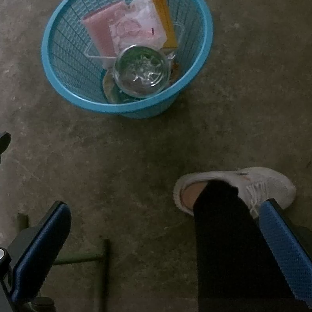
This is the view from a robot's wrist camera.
(1) Please work out how wide the green plastic bottle located at (142, 72) is.
Solution: 72 millimeters.
(2) Order the pink pack located at (100, 27) and the green plastic bottle located at (142, 72) by distance to the camera: which is closest?
Solution: The green plastic bottle.
